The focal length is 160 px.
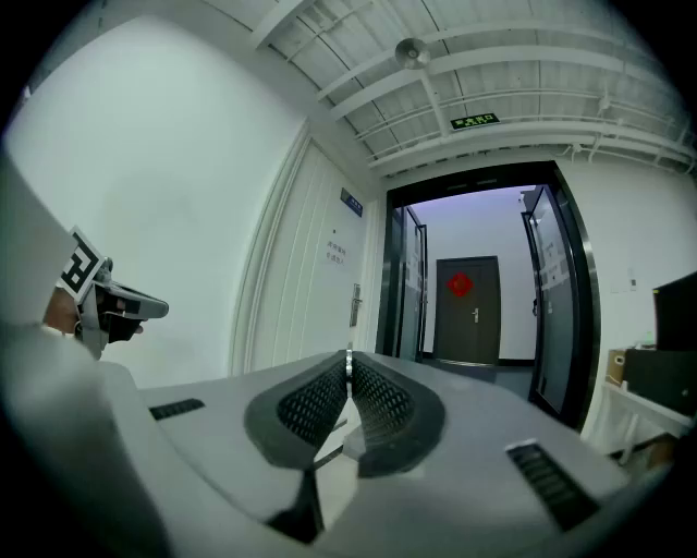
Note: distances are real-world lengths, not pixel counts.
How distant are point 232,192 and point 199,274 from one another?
352mm

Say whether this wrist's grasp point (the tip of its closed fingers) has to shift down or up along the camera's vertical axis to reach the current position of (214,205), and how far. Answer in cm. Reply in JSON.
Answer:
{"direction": "up", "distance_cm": 32.0}

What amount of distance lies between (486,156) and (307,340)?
2.276 metres

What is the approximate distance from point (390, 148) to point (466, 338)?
12.060 ft

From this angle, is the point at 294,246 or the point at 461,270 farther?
the point at 461,270

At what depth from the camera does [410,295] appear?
1760 mm

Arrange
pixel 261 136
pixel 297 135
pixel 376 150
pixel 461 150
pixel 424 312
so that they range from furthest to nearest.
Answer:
pixel 424 312, pixel 376 150, pixel 461 150, pixel 297 135, pixel 261 136

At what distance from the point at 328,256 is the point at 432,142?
1.331 meters

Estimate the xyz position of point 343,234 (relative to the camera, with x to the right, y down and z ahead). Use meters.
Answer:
(-0.052, -0.295, 1.183)

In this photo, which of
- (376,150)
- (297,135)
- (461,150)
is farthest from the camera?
(376,150)

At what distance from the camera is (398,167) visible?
1517 mm

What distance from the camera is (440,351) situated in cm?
320.9

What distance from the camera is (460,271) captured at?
3386mm

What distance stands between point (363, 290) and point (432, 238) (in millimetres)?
3514

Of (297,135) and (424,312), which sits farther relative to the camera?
(424,312)

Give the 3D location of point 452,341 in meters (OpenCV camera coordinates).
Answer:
(2.218, 1.451, 3.114)

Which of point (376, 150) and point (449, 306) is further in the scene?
point (449, 306)

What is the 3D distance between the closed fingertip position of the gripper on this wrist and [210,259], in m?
0.648

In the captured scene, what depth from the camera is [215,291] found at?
1.664 ft

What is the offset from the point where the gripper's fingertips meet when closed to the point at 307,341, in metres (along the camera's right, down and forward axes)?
(-0.238, 0.325, 0.776)

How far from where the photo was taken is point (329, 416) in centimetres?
7.9

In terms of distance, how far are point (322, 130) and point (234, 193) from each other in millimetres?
920

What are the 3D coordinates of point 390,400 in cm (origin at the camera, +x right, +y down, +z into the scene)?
(1.9, 6.2, 6.8)

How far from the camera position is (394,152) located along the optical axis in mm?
1466

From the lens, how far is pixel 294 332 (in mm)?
817

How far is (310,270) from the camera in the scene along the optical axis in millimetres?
934

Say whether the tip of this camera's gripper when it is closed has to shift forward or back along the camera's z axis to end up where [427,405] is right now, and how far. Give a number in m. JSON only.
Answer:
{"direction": "back", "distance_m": 0.056}
